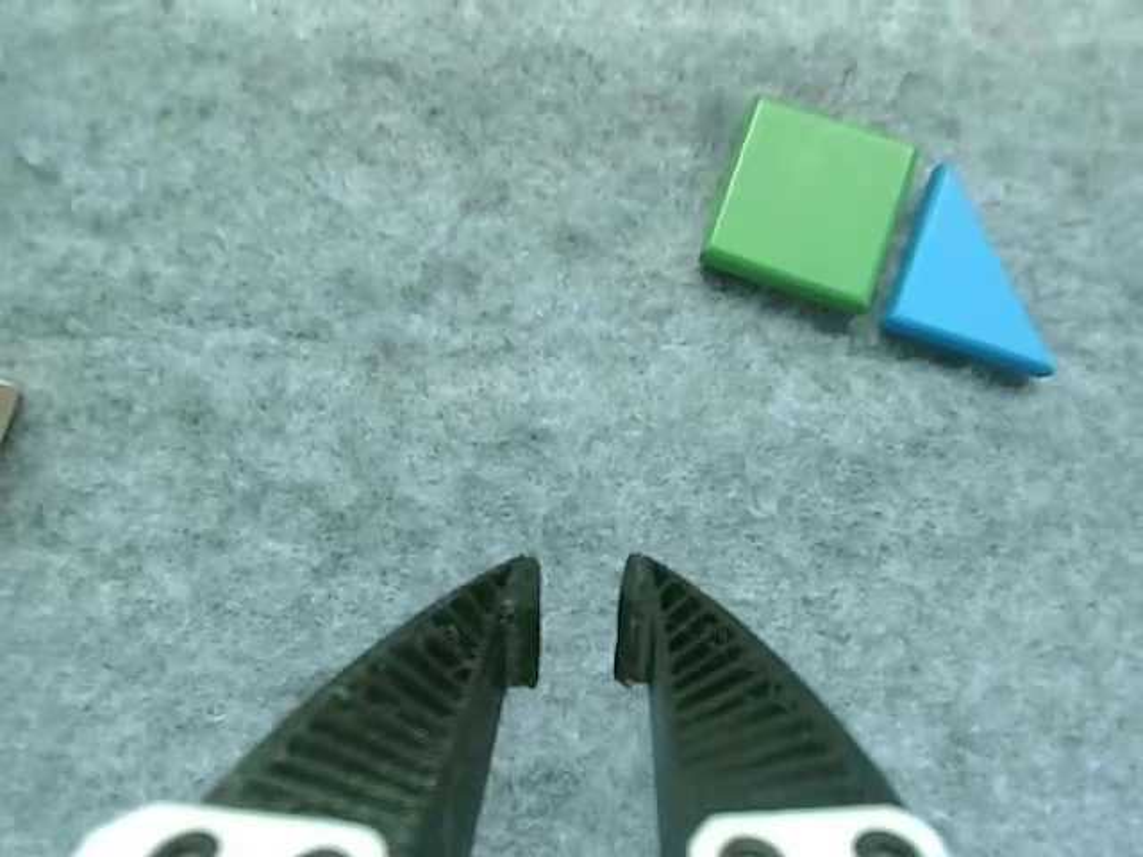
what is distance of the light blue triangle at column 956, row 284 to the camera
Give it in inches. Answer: about 6.5 inches
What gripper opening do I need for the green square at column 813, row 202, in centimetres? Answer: about 3.5 centimetres
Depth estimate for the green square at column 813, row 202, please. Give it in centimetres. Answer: about 16.4 centimetres
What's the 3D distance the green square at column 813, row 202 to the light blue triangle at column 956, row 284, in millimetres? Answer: about 34 millimetres
